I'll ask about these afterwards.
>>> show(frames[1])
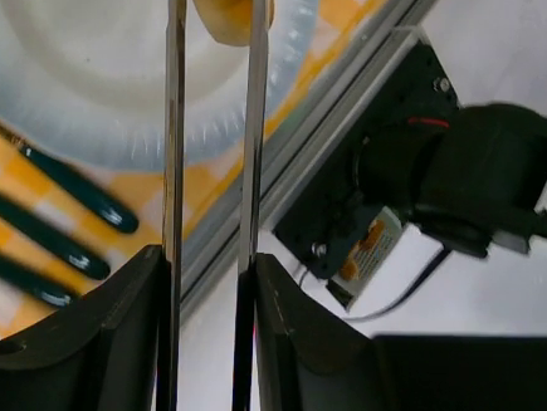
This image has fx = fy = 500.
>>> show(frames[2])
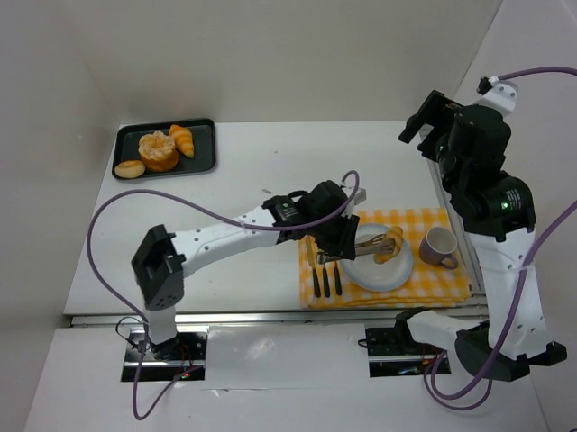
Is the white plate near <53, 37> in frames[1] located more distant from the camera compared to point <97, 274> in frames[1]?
no

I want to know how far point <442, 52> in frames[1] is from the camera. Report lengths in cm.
41.9 cm

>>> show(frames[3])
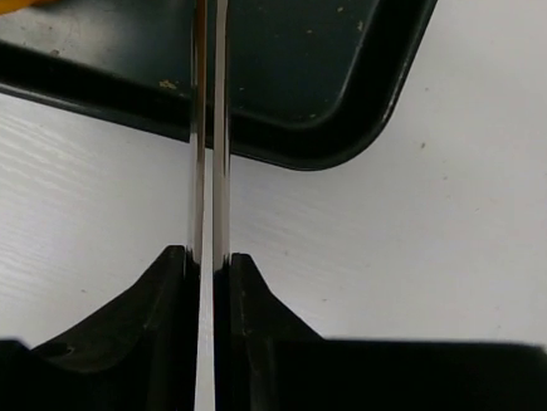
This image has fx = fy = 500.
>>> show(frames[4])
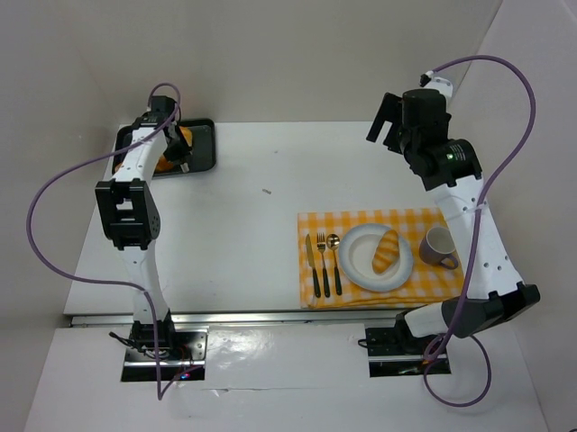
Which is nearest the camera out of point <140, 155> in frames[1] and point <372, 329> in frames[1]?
point <140, 155> in frames[1]

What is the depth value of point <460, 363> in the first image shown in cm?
3.5 cm

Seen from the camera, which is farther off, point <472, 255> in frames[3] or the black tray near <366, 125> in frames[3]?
point <472, 255> in frames[3]

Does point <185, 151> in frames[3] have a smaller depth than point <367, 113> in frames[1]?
yes

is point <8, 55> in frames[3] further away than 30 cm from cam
no

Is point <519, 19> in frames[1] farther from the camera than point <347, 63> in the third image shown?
yes

